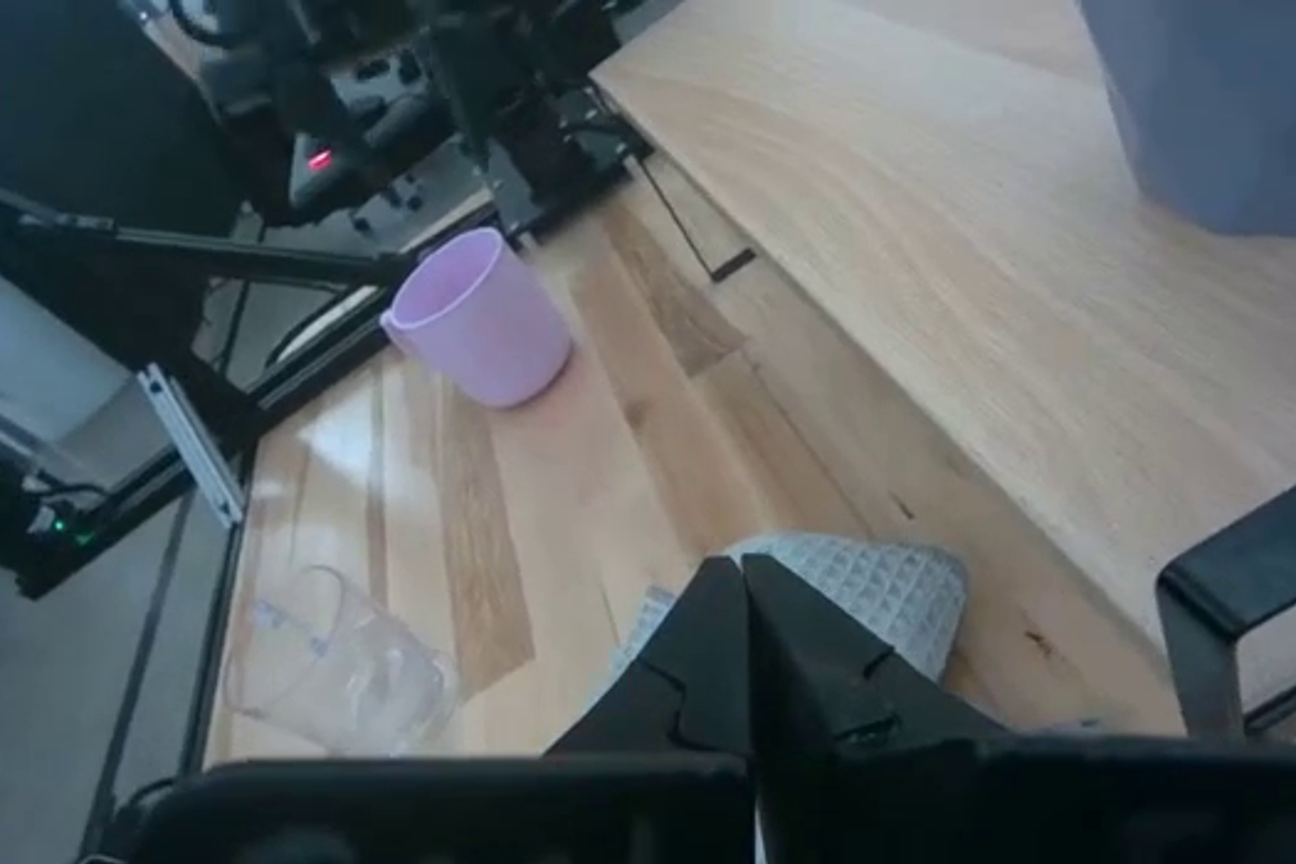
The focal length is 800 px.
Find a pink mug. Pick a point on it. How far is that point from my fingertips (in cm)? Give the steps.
Where the fingertips would meet: pixel (726, 585), depth ~ 10.9 cm
Pink mug: pixel (475, 319), depth ~ 47.5 cm
Forward = object depth - fingertip depth = 47.5 - 10.9 = 36.6 cm
Right of the fingertips ~ -11.3 cm
Down from the fingertips ~ -9.5 cm
Distance = sqrt(forward**2 + right**2 + down**2) = sqrt(36.6**2 + (-11.3)**2 + (-9.5)**2) = 39.5 cm
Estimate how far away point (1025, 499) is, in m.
0.146
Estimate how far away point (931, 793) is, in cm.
4.7
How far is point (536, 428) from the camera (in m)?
0.512
